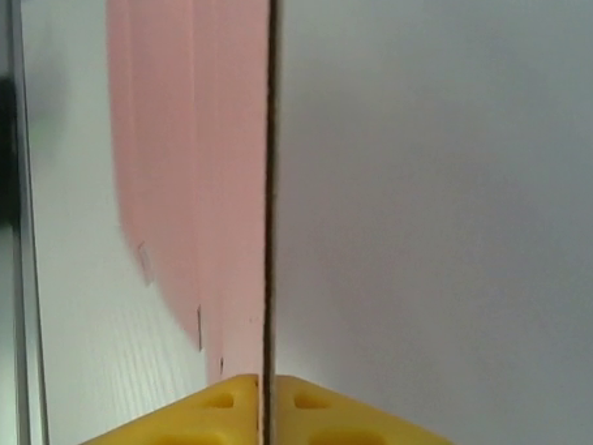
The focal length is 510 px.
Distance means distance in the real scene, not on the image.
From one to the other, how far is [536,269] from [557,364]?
0.059 m

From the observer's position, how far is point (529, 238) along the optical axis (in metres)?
0.344

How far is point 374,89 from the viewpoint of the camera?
42.9 centimetres

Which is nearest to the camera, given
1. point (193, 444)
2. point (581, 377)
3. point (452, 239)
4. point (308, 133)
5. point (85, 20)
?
point (193, 444)

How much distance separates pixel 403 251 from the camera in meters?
0.356

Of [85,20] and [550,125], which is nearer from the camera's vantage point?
[550,125]

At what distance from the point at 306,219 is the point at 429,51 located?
0.188 meters

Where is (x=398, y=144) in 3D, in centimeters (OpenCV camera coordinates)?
(7.8, -6.1, 39.9)

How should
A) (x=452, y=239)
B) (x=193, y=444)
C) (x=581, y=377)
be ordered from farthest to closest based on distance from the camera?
1. (x=452, y=239)
2. (x=581, y=377)
3. (x=193, y=444)

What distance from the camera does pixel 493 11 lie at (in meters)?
0.445

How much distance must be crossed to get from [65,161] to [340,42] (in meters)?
0.275

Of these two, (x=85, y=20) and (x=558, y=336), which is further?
(x=85, y=20)

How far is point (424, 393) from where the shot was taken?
31.1 cm

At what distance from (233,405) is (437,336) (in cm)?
26.7

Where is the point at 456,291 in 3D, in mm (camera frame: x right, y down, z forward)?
(102, 44, 336)

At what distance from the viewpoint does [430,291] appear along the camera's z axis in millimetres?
339

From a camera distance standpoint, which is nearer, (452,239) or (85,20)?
(452,239)

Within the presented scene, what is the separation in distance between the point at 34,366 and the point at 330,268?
0.737 feet

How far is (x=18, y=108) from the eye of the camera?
0.494 metres

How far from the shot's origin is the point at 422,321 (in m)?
0.331

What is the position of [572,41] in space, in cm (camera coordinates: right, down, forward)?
(21.9, -14.4, 41.3)

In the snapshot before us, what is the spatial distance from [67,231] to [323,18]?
30.6 cm

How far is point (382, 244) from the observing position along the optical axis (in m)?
0.361
